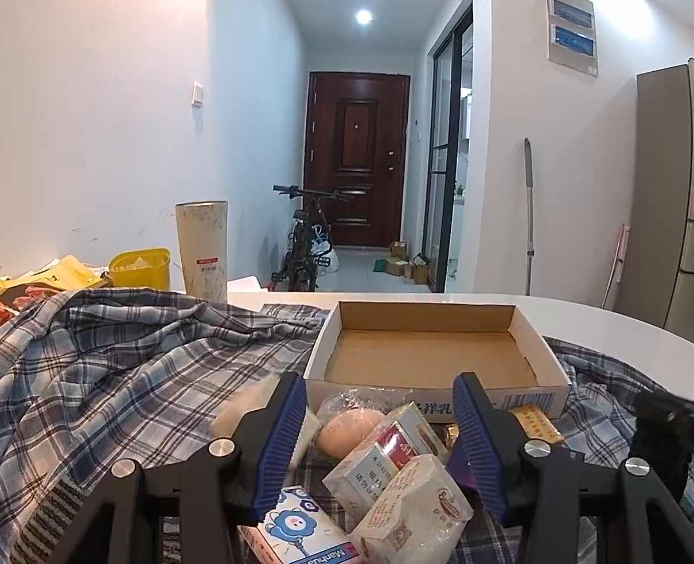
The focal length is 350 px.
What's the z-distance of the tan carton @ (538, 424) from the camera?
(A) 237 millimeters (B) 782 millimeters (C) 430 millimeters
A
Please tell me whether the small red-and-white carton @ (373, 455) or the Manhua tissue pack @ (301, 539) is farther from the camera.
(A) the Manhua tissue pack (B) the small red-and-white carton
B
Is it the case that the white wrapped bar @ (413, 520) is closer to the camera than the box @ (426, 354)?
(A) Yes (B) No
A
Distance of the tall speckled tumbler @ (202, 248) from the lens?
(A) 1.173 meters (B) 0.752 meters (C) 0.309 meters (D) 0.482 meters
D
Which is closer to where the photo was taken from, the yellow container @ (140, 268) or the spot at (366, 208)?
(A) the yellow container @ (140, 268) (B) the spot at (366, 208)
A
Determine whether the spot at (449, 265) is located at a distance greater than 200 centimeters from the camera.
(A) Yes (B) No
A
